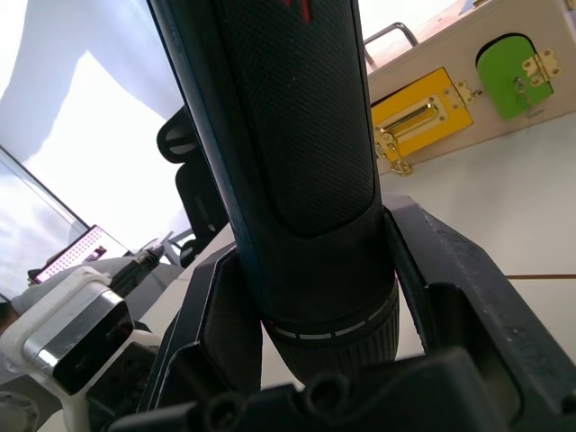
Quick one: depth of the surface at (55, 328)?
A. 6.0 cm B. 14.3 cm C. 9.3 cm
B.
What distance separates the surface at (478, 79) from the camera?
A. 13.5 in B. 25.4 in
A.
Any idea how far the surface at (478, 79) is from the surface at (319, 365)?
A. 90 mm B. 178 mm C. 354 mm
C.
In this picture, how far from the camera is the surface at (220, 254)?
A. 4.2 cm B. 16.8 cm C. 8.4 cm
C.
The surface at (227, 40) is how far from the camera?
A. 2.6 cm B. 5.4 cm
B.
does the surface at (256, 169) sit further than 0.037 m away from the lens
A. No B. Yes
B.
